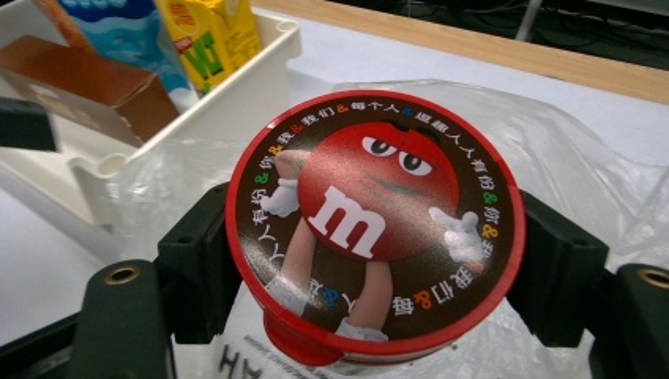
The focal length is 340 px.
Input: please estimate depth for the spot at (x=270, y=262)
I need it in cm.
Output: 7.0 centimeters
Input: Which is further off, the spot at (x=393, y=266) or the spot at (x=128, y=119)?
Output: the spot at (x=128, y=119)
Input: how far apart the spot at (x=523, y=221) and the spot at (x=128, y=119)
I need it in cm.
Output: 29.9 centimeters
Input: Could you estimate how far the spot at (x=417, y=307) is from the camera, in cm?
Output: 6.6 centimeters
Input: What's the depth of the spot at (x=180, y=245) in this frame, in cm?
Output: 6.7 centimeters
